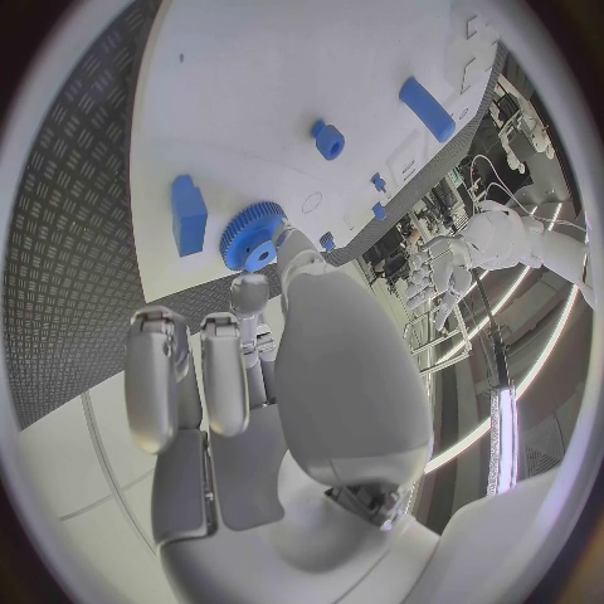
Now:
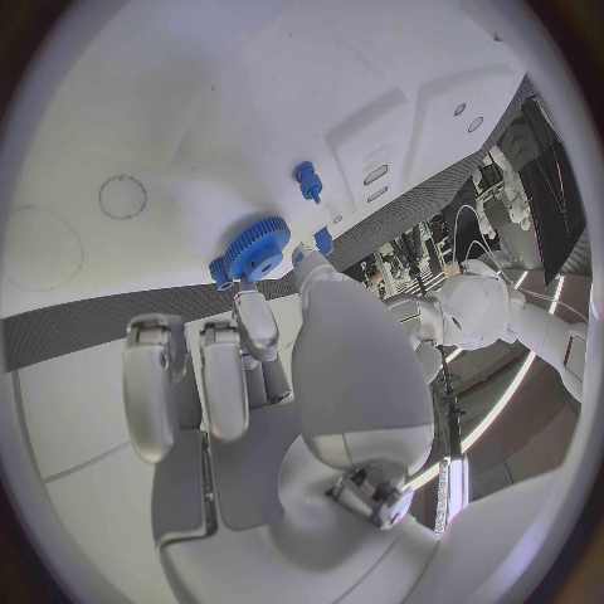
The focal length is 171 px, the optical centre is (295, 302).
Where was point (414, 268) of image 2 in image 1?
[447, 218]
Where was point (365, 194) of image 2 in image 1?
[402, 176]
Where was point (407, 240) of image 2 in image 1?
[437, 193]
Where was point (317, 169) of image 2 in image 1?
[381, 174]
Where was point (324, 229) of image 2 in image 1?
[379, 203]
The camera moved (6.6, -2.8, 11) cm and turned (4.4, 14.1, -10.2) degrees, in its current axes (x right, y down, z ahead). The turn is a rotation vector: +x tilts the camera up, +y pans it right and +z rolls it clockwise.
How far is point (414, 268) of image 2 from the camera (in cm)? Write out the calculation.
In image 1: (447, 218)
Lens distortion: too large to triangulate
Estimated depth ~ 61.3 cm
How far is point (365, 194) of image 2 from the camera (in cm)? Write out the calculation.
In image 1: (402, 176)
Lens distortion: too large to triangulate
Estimated depth ~ 15.2 cm
